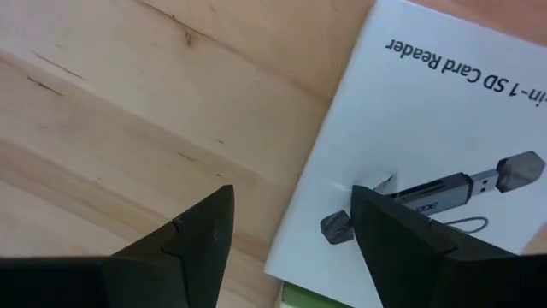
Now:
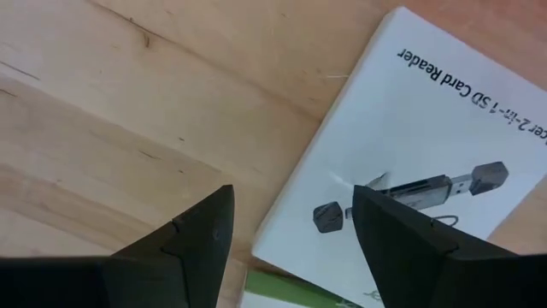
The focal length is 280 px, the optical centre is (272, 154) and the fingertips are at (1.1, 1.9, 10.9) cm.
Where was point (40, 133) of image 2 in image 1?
[84, 131]
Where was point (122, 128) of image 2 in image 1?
[161, 129]
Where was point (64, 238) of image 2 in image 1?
[110, 237]
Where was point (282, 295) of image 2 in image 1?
out of view
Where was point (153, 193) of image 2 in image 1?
[189, 196]
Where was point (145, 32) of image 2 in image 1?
[187, 30]
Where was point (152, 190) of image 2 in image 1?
[188, 193]
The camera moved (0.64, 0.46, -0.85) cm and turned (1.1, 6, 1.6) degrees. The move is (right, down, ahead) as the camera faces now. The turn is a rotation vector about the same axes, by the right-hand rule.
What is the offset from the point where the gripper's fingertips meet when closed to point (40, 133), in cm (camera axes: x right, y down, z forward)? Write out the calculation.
Same point in image 1: (84, 131)
Lens distortion: small
Corrected for the turn = (84, 131) rotated by (-1.1, -6, -1.6) degrees = (38, 141)
Parallax in y = 141 - 133 = 8 px, too small to triangulate
Estimated depth ≈ 13.4 cm
Right of the camera ≈ -11.3 cm
Down from the camera ≈ -1.0 cm
Offset = (right, down, depth) - fingertips = (-11.3, -1.0, 13.4) - (1.1, 1.9, 10.9) = (-12.4, -2.9, 2.5) cm
Between the fingers? no
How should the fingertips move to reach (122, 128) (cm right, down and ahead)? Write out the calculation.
Same point in image 1: (161, 129)
Lens distortion: small
Corrected for the turn = (161, 129) rotated by (-1.1, -6, -1.6) degrees = (125, 137)
Parallax in y = 137 - 128 = 9 px, too small to triangulate
Estimated depth ≈ 13.1 cm
Right of the camera = (x - centre x) * depth / focal length = (122 - 272) * 13.1 / 280 = -7.0 cm
Down from the camera = (y - centre y) * depth / focal length = (128 - 154) * 13.1 / 280 = -1.2 cm
Offset = (right, down, depth) - fingertips = (-7.0, -1.2, 13.1) - (1.1, 1.9, 10.9) = (-8.1, -3.1, 2.2) cm
Between the fingers? no
